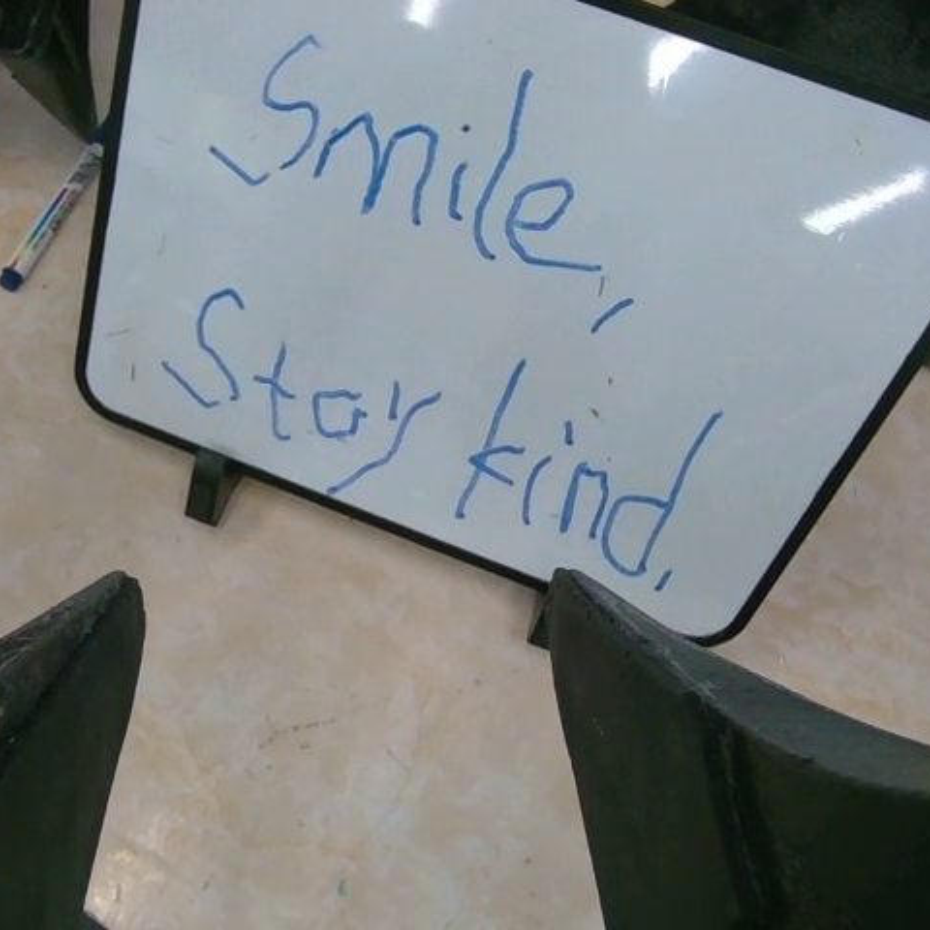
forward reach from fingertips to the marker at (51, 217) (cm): 29.5
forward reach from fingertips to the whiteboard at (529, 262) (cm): 16.6
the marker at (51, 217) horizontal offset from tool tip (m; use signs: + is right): -0.158
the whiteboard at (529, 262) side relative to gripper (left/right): right
